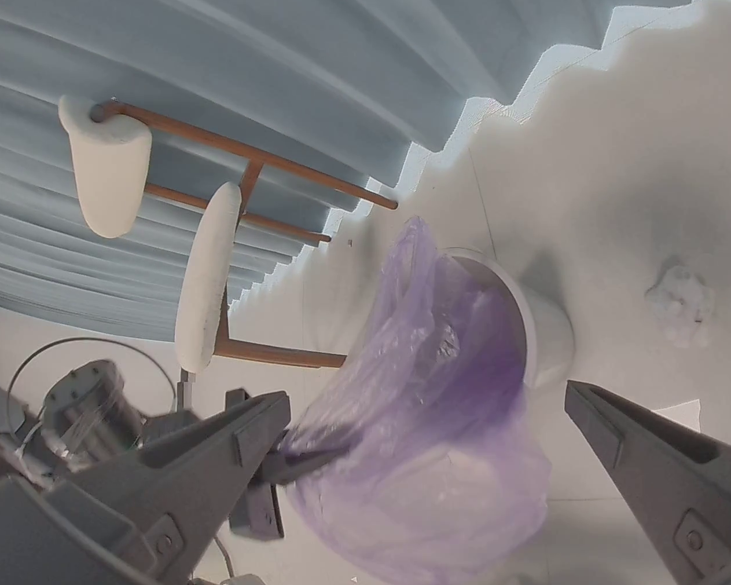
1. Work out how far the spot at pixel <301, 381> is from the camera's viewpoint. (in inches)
37.5 inches
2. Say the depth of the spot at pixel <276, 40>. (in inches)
15.9 inches
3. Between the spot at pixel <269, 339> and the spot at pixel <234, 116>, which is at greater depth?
The spot at pixel <269, 339>
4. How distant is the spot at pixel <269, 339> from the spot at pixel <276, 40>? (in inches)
44.4 inches
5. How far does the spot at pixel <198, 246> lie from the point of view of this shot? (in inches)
20.5 inches
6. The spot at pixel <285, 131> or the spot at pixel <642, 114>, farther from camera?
The spot at pixel <285, 131>
